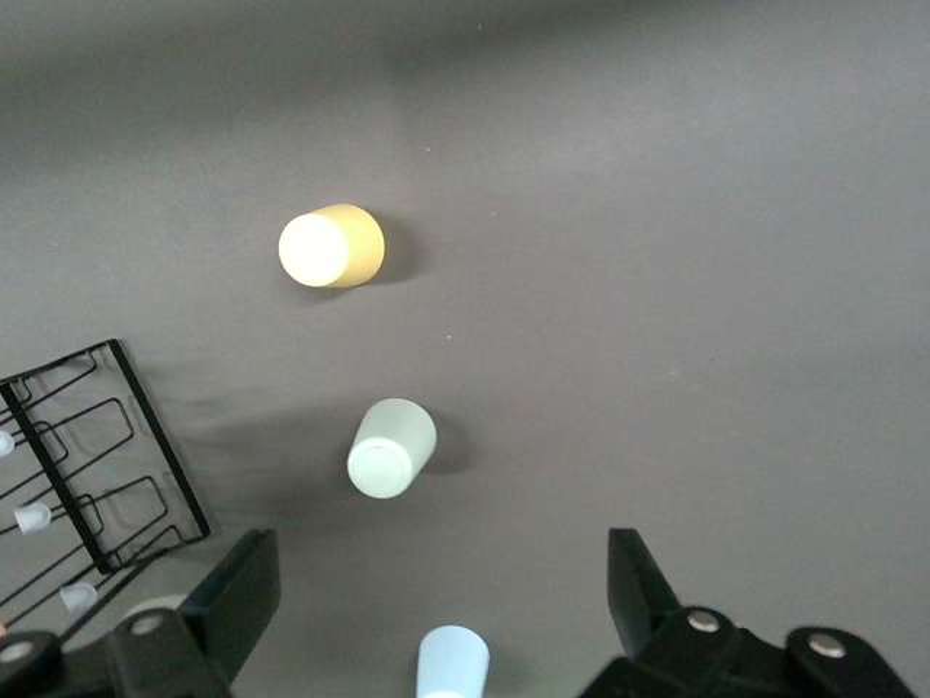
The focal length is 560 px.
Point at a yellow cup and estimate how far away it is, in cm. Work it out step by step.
Pixel: (330, 247)
Edges: (332, 207), (332, 287)
Apparent span = 287 - 207 = 80 px
True span ≈ 6.5 cm
Depth = focal length · true span / apparent span = 560 · 6.5 / 80 = 45.5 cm
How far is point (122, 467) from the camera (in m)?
0.59
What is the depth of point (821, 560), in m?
0.57
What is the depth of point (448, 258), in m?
0.52
